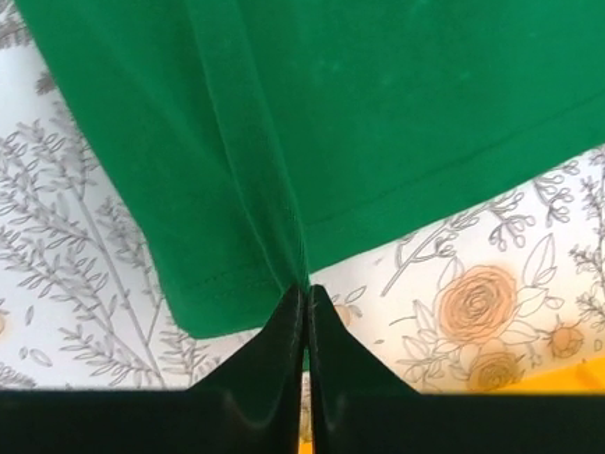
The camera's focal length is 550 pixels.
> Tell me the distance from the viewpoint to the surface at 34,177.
Roughly 0.183 m.
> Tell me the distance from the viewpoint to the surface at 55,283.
Roughly 0.197 m.
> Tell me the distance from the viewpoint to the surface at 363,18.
Roughly 0.187 m.
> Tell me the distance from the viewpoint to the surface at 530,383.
Roughly 0.258 m.
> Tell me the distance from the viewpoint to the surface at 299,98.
Roughly 0.190 m.
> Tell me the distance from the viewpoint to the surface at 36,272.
Roughly 0.194 m.
